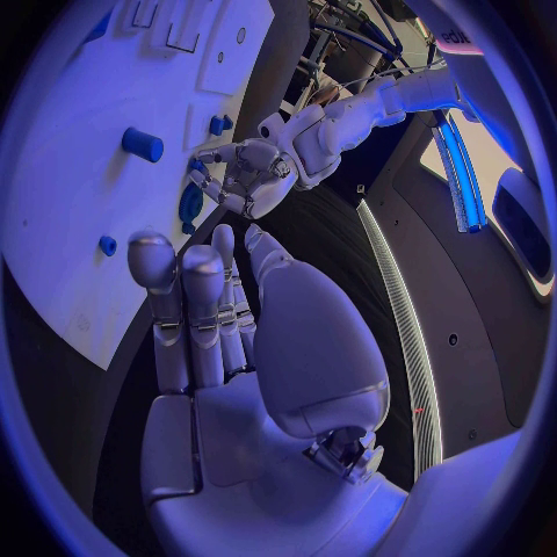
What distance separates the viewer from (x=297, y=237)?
125.1 centimetres

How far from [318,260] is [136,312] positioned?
120.1 centimetres

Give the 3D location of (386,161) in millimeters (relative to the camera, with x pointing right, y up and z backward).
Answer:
(2323, 1917, -2371)

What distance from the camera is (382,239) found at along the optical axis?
6.860 feet

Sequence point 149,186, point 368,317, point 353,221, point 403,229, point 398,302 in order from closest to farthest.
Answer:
point 149,186
point 368,317
point 398,302
point 403,229
point 353,221

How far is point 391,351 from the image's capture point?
1107 millimetres

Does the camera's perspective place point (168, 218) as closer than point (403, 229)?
Yes

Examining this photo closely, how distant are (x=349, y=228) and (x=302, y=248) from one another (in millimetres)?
1241

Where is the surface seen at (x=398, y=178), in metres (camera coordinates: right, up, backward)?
(2.256, 1.452, -2.070)

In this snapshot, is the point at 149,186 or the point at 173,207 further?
the point at 173,207

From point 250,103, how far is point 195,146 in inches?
9.22

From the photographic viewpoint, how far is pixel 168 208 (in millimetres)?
194

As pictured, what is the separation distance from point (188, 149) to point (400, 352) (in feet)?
6.061

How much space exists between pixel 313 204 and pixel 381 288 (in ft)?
3.767

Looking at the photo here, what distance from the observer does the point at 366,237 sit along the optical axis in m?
2.250

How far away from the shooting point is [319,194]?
212.3cm

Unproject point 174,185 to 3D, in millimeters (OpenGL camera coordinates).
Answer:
(-145, 108, -185)

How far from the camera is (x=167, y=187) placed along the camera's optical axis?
0.564ft

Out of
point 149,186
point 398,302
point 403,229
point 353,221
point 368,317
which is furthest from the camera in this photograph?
point 353,221

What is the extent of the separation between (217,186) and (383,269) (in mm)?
2314

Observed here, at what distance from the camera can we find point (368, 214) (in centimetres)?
256.3

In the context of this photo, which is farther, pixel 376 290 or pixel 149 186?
pixel 376 290

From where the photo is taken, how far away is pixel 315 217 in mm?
1618
